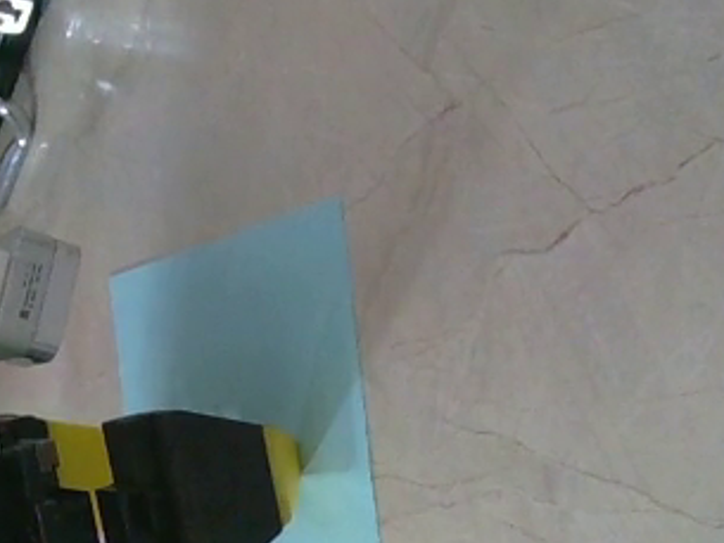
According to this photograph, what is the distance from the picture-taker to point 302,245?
12.96 inches

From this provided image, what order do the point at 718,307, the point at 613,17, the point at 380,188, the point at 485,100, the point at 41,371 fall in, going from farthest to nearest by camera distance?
the point at 41,371, the point at 380,188, the point at 485,100, the point at 613,17, the point at 718,307

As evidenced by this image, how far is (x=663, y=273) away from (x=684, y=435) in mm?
37

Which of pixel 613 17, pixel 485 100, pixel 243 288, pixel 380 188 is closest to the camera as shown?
pixel 613 17

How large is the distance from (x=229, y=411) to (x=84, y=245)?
16.4 centimetres

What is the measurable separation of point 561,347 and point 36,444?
16.1 centimetres

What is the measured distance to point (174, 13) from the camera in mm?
397

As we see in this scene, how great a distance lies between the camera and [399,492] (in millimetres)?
291

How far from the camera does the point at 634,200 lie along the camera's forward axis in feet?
0.728

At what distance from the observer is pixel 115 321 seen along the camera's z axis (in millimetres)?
462

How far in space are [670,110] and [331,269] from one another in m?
0.134

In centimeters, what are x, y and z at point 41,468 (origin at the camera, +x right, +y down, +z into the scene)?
(-10.0, 6.1, 28.2)

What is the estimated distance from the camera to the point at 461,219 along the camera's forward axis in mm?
267

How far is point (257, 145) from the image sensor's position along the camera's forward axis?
13.77 inches

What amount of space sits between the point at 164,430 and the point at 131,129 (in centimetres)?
20.0

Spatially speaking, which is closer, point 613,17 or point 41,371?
point 613,17

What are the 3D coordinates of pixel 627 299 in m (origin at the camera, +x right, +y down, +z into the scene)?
(0.063, 0.007, 0.224)

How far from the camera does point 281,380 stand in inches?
13.52

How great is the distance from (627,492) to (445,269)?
0.273 ft

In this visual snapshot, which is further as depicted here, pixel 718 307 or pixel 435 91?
pixel 435 91

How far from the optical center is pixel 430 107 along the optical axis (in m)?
0.276

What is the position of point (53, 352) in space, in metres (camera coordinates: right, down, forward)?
(-0.104, 0.027, 0.308)

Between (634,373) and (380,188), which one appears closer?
(634,373)
